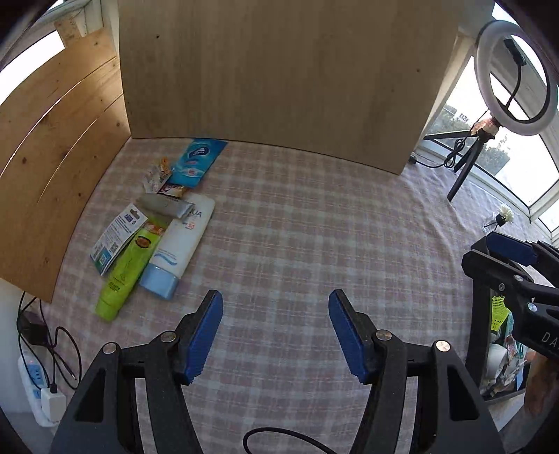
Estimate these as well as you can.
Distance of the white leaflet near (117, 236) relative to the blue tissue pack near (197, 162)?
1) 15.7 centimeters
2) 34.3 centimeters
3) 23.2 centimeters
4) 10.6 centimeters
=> 1) 15.7 centimeters
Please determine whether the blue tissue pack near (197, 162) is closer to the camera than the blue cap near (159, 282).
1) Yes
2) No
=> 2) No
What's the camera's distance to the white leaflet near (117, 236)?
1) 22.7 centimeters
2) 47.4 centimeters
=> 1) 22.7 centimeters
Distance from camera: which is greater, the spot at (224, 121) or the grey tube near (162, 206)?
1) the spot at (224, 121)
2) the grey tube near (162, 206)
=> 1) the spot at (224, 121)
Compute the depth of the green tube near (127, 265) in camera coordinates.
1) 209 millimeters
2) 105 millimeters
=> 1) 209 millimeters
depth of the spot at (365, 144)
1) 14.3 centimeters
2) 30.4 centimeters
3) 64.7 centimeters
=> 2) 30.4 centimeters
